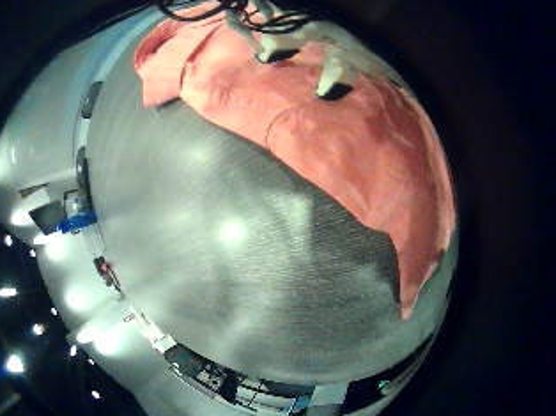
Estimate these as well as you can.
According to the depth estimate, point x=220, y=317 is 11.7 cm from the camera.
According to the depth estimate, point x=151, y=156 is 9.9 cm from the camera.
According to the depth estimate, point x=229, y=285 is 10.5 cm from the camera.
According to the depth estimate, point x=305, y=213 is 8.4 cm from the camera.
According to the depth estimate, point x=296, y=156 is 6.7 cm from the camera.
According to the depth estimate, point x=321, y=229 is 8.4 cm from the camera.
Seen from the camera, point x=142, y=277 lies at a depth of 15.7 cm.
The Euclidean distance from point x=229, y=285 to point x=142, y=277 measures 25.9 cm.
